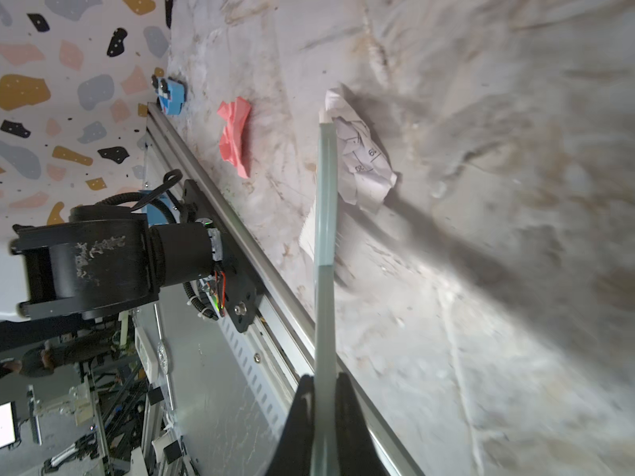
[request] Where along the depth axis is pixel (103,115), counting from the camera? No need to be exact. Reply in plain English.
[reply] Estimated at 45 centimetres.
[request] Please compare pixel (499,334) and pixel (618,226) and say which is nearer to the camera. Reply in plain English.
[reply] That's pixel (618,226).
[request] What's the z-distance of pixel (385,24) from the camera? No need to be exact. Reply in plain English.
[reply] About 15 centimetres.
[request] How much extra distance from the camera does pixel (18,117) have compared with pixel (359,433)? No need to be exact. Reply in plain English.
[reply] Depth difference is 33 centimetres.
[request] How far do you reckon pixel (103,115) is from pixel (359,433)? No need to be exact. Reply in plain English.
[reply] 58 centimetres or so.
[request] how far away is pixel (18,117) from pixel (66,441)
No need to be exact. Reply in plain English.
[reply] Close to 370 centimetres.
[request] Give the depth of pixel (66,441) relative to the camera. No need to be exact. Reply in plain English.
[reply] Depth: 271 centimetres.
